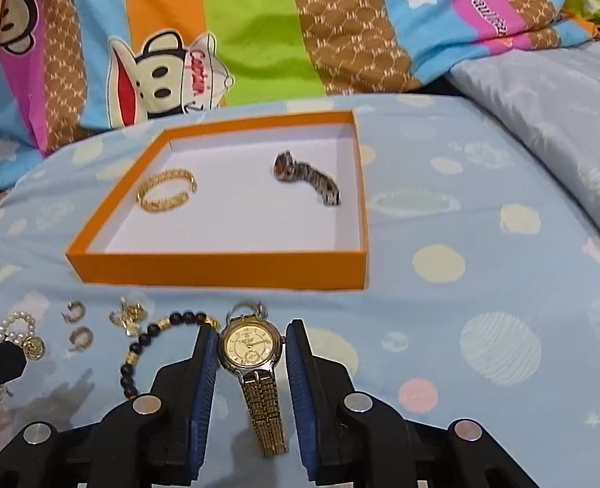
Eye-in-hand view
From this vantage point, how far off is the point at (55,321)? 0.220 m
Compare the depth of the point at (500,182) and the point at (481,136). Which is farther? the point at (481,136)
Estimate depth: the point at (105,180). 0.362 m
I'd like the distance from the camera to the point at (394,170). 0.310 m
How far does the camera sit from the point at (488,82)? 0.374 m
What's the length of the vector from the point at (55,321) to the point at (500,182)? 0.374 m
